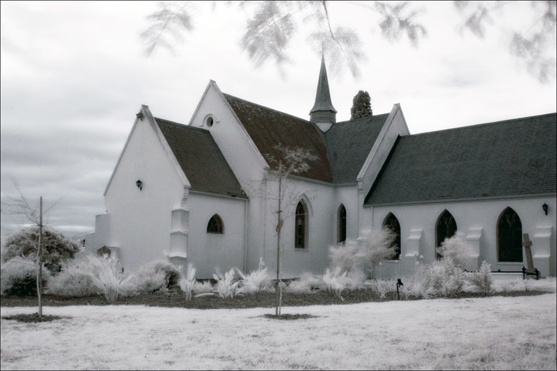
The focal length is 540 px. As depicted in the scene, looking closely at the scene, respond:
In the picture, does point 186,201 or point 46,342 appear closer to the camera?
point 46,342

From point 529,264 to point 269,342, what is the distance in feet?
60.0

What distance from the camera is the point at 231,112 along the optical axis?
3033 centimetres

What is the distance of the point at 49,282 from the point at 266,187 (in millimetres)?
12240

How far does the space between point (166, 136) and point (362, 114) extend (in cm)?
2667

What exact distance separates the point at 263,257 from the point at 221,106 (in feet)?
29.9

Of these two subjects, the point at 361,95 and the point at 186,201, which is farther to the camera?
the point at 361,95

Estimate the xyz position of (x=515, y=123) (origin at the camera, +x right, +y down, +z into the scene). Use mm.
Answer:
(12883, -3367, 29516)

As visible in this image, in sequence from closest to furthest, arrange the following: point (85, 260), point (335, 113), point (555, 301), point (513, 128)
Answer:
point (555, 301) → point (85, 260) → point (513, 128) → point (335, 113)

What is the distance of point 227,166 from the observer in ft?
97.7

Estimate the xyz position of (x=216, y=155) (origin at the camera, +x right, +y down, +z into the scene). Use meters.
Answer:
(-3.38, -1.64, 29.80)

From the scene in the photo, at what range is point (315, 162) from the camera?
1289 inches

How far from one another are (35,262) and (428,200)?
2034 cm

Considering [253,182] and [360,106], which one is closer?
[253,182]

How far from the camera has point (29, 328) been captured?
1146 centimetres

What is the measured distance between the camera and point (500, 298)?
56.4ft

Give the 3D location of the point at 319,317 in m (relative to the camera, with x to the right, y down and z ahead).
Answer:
(1.05, 3.36, 13.81)

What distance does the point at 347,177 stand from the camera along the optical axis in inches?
1289

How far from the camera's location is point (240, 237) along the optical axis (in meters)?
28.3

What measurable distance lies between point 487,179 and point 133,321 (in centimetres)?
2052

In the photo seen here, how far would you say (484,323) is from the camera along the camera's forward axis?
1234 cm

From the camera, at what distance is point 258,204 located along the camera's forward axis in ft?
93.5

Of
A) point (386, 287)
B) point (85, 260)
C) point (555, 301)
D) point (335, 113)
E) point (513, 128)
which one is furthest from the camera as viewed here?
point (335, 113)
